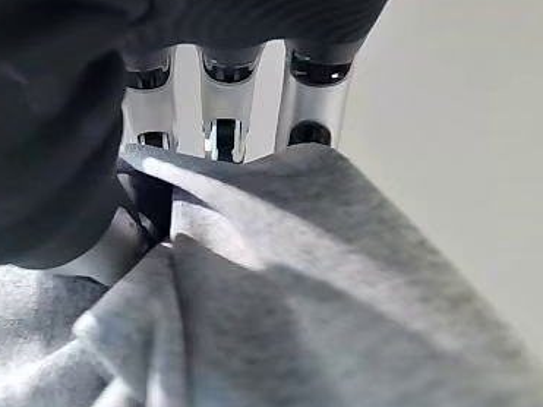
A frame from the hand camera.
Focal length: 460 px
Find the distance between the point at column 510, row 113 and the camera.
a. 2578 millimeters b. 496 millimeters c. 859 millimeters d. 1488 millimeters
b. 496 millimeters
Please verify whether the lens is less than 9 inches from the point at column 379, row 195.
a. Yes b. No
a. Yes
